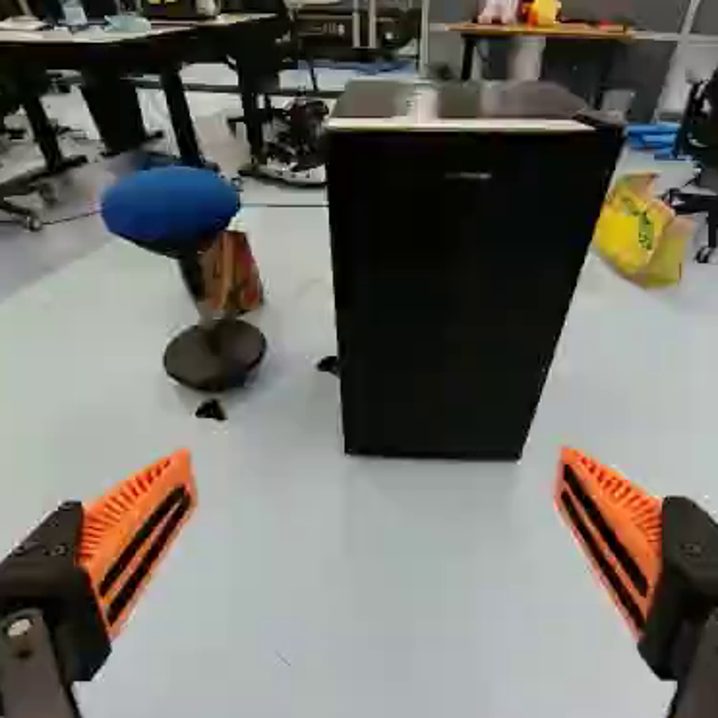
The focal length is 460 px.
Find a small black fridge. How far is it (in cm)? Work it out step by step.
Position in the image: (463, 293)
Edge pixels: (331, 270), (579, 270)
Size in pixels = 579 - 331 = 248 px
Real size ≈ 44.0 cm
Depth = focal length × real size / size in pixels = 460 × 44.0 / 248 = 81.6 cm
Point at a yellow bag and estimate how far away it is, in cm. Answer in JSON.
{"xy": [639, 231], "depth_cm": 181.2}
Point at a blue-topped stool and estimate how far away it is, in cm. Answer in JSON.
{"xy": [169, 211], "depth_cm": 101.2}
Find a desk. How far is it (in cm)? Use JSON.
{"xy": [130, 39], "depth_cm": 158.7}
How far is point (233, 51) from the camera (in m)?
2.17
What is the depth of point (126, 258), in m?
2.00
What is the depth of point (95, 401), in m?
1.34
